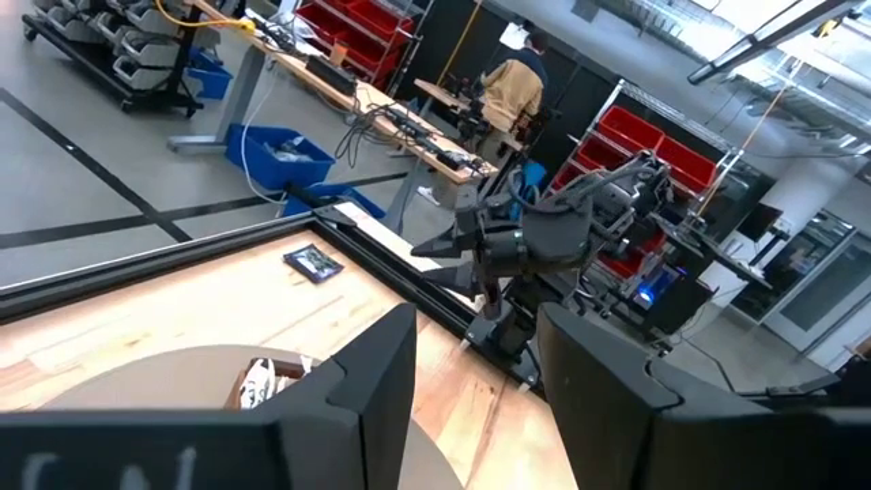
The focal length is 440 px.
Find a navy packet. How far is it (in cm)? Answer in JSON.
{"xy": [313, 262], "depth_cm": 63.4}
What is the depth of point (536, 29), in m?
4.264
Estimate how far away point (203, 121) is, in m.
2.897
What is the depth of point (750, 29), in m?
3.316
